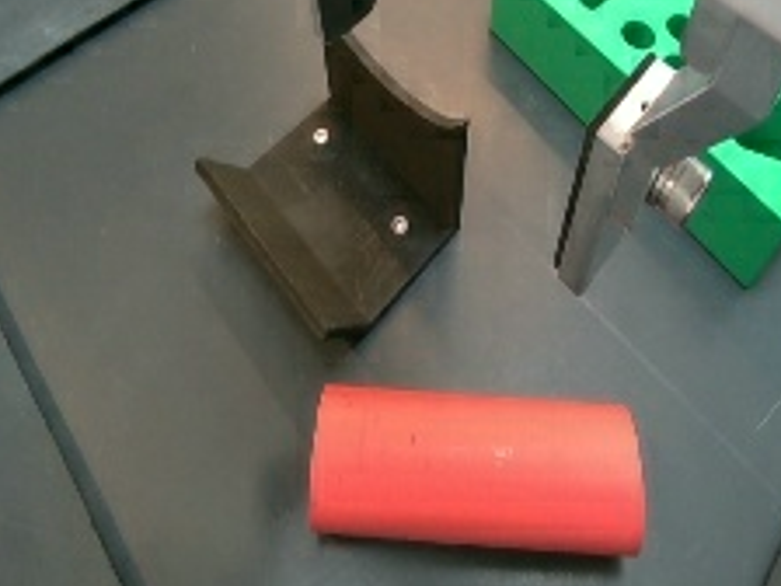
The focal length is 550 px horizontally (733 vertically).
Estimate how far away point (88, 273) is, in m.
0.327
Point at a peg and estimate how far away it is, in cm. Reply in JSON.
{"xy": [479, 469], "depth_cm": 24.5}
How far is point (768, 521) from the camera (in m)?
0.270
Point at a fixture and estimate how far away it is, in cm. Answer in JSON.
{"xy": [343, 193], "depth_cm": 34.7}
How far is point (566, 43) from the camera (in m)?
0.366
